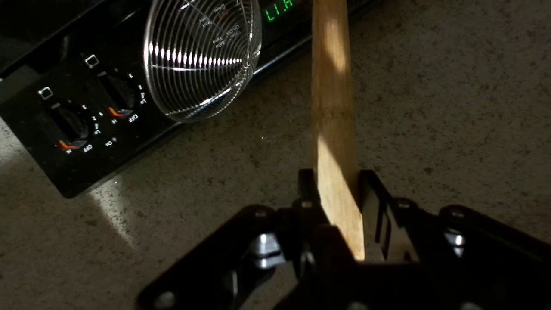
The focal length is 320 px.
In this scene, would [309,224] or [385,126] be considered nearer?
[309,224]

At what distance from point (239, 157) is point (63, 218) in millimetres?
306

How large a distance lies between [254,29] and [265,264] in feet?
1.062

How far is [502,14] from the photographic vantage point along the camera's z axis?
1.530 feet

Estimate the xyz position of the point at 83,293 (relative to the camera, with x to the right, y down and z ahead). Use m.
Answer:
(-0.311, 0.221, 0.506)

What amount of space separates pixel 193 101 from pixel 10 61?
0.264 meters

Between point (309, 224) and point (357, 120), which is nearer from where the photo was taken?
point (309, 224)

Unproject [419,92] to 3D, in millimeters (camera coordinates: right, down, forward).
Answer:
(210, -94, 472)

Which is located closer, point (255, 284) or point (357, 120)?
point (255, 284)

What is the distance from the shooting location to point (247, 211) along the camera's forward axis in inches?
4.66

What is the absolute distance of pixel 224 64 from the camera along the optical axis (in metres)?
0.392

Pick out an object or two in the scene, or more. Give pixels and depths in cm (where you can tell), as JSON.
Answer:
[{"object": "wire strainer", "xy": [202, 60]}, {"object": "tan handle", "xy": [334, 108], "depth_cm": 17.5}]

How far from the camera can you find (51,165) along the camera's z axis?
15.66 inches

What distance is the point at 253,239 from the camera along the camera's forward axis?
0.107 m

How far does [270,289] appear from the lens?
476 millimetres

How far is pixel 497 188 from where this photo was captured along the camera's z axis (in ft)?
1.497

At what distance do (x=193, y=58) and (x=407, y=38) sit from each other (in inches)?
12.47

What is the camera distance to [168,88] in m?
0.378
